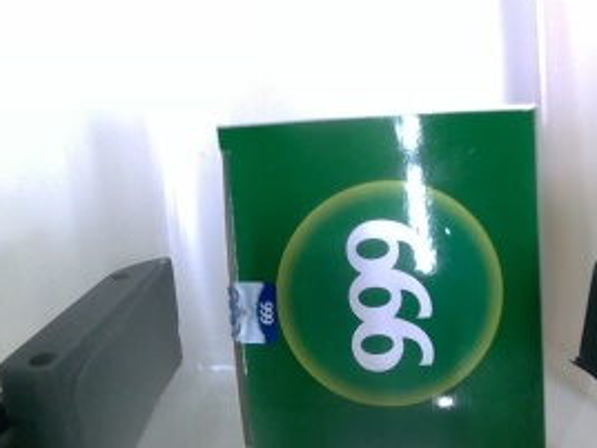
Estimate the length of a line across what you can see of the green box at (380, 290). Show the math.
Physical size ≈ 7.8 cm
Opposite edges: (233, 299), (538, 281)
Apparent size = √((538 - 233)² + (299 - 281)²) = 306 px
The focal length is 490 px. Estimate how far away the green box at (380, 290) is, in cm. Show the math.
Depth = focal length × physical size / apparent size = 490 × 7.8 / 306 = 12.5 cm
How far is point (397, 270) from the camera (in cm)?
12.4
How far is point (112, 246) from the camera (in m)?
0.207
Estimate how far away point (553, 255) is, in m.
0.203
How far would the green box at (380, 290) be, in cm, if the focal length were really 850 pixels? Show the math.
Depth = focal length × physical size / apparent size = 850 × 7.8 / 306 = 21.7 cm
